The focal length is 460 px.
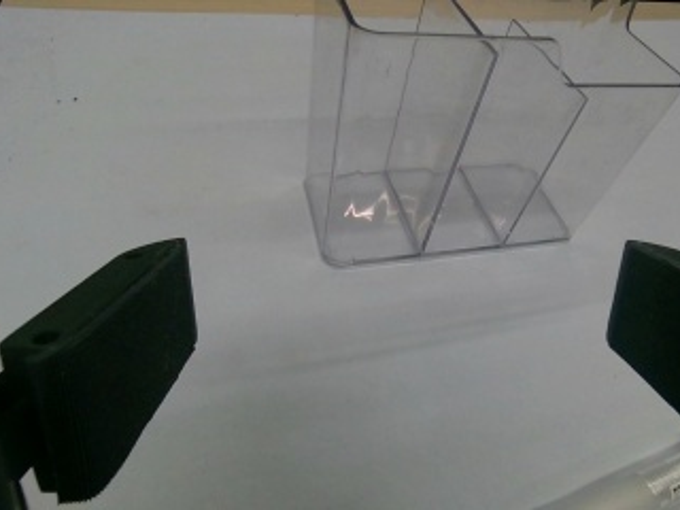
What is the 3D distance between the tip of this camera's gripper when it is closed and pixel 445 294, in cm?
9.4

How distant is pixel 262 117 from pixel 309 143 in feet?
0.118

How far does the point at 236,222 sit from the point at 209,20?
19.3cm

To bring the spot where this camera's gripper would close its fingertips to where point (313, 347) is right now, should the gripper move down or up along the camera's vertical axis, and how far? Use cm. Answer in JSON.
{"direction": "down", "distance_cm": 3.3}

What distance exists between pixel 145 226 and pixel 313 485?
13.0 cm

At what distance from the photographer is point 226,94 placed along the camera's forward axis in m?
0.274

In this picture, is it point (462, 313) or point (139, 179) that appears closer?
point (462, 313)

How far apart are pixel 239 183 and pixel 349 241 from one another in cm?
6.4

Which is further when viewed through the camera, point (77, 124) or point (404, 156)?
point (77, 124)

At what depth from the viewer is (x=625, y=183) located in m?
0.260

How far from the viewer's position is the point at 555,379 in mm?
178

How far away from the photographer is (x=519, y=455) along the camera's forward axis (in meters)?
0.158

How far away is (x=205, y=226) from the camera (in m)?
0.211

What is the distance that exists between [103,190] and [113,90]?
80 mm

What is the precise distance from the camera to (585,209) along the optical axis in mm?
210

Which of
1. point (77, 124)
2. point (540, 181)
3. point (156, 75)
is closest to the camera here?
point (540, 181)

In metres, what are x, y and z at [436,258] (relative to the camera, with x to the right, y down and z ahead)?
(0.045, 0.002, 0.212)

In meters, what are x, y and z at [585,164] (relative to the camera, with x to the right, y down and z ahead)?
(0.103, -0.038, 0.185)

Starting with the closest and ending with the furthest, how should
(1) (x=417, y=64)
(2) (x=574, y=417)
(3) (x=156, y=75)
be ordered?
(1) (x=417, y=64) < (2) (x=574, y=417) < (3) (x=156, y=75)

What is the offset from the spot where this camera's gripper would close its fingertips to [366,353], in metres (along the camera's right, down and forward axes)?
(-0.007, 0.036, 0.068)

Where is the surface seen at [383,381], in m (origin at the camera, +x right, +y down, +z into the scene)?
(0.017, 0.047, 0.172)

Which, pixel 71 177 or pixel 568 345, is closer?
pixel 568 345

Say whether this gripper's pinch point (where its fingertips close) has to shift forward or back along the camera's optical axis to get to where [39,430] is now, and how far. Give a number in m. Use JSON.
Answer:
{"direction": "back", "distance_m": 0.050}

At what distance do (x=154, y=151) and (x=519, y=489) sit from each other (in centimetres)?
21.9

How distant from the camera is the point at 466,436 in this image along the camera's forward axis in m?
0.161

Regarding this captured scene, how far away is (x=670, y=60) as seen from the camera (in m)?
0.371

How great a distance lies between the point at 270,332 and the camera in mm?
180
